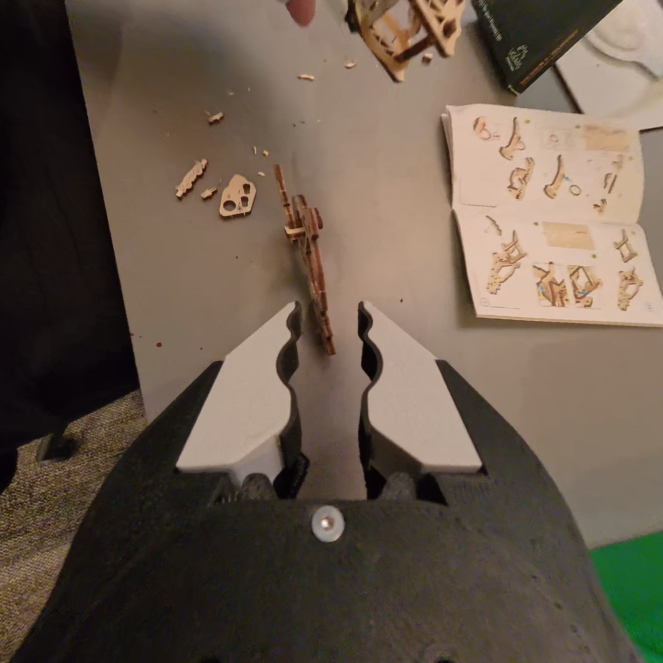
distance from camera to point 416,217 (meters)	0.20
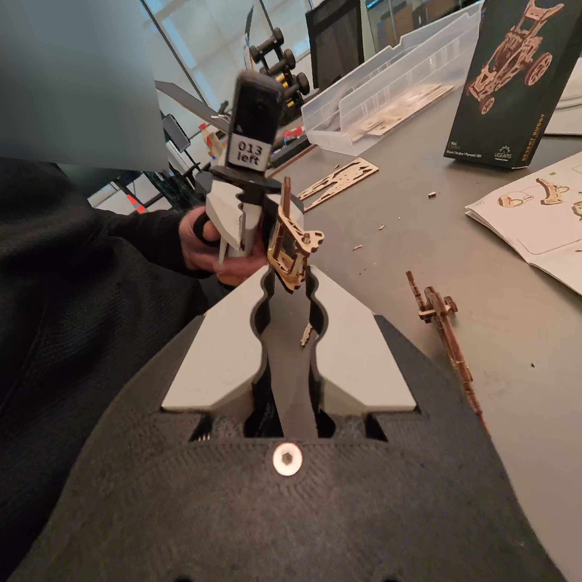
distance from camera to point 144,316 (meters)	0.20
